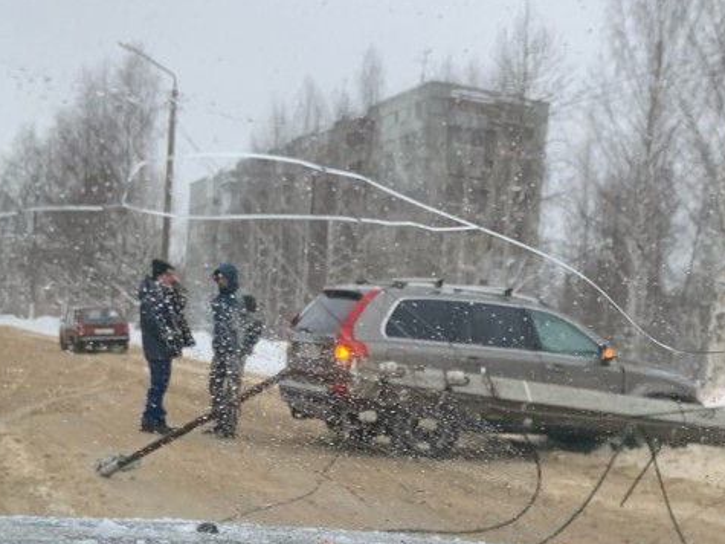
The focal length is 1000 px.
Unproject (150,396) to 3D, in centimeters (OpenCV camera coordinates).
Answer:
(-207, 122, 995)

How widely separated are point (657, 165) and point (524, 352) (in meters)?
6.29

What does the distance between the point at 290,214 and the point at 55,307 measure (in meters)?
6.17

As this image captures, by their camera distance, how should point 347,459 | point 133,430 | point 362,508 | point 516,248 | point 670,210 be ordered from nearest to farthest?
1. point 362,508
2. point 347,459
3. point 133,430
4. point 516,248
5. point 670,210

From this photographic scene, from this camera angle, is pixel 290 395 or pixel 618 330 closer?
pixel 290 395

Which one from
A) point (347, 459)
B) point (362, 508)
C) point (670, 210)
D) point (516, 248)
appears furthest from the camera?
point (670, 210)

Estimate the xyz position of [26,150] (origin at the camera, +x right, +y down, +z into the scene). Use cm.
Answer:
(-385, -140, 1179)

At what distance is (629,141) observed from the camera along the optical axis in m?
14.3

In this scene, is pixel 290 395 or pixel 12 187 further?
pixel 12 187

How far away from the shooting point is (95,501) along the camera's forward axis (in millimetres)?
6659

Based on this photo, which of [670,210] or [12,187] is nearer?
[12,187]

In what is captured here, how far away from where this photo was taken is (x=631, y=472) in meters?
8.76

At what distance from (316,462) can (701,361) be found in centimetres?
631

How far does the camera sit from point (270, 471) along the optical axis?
7.83 meters

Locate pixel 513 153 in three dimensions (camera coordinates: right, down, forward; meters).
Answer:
(1.70, -1.33, 11.21)

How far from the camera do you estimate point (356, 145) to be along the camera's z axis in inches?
460

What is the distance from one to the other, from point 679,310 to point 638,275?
1.63 m

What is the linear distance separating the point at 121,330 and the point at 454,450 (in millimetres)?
9426

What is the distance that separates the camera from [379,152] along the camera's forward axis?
11668 millimetres

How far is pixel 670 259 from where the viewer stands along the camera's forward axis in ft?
46.1

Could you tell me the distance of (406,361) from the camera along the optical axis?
29.6ft

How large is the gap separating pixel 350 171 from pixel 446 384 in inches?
140

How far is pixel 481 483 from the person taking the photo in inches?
303
